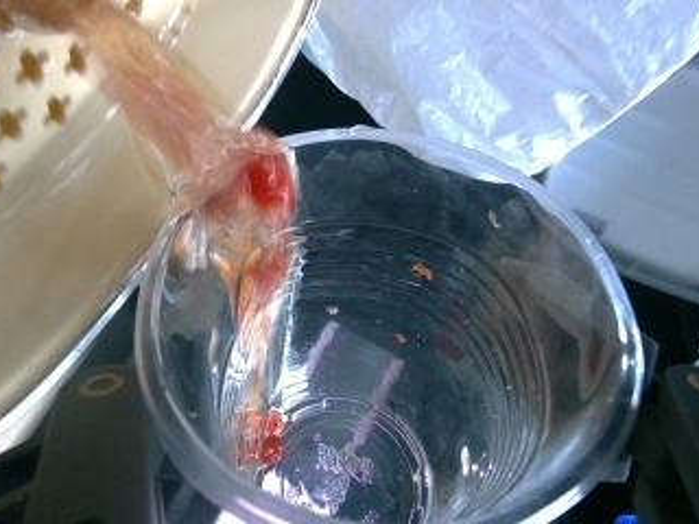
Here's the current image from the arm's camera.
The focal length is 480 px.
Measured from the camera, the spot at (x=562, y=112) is 21.5 cm away.
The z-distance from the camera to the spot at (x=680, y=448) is 6.3 cm.
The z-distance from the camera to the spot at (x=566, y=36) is 18.8 cm.
